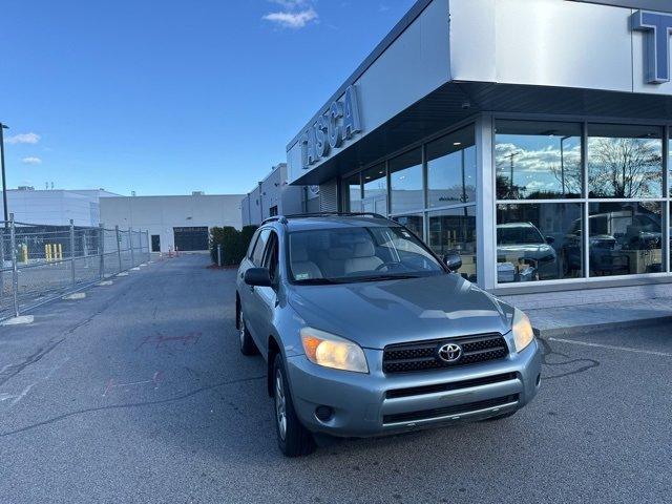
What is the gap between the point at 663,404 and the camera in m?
4.59

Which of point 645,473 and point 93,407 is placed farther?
point 93,407

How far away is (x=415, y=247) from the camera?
5.20 m

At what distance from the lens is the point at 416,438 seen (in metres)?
4.01

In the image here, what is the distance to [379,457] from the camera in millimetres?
3752

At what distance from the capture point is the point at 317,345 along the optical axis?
11.1 ft

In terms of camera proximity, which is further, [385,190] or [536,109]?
[385,190]

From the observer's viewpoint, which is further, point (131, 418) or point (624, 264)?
point (624, 264)

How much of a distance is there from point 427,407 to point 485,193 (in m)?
6.10

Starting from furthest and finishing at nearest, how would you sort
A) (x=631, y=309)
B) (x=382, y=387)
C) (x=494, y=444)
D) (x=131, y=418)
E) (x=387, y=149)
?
(x=387, y=149), (x=631, y=309), (x=131, y=418), (x=494, y=444), (x=382, y=387)

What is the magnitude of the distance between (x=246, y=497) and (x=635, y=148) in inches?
396

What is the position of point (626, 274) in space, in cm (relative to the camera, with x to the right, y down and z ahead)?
(563, 44, 990)

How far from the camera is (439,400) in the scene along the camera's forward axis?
10.6ft

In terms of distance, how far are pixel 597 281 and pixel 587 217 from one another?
1.20m

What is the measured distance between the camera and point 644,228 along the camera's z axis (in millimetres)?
10062

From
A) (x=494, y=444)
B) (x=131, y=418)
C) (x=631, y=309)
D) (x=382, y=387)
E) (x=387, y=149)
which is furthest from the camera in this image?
(x=387, y=149)

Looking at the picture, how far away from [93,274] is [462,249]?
44.6ft

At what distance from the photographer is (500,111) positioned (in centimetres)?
877

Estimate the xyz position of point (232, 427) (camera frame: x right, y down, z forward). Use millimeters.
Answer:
(-891, 1515, 4395)

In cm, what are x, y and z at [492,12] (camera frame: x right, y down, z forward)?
(211, -323, 687)

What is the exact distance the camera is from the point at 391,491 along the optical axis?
10.8 ft

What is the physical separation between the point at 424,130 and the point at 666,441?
760 cm

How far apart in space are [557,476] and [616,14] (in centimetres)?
693
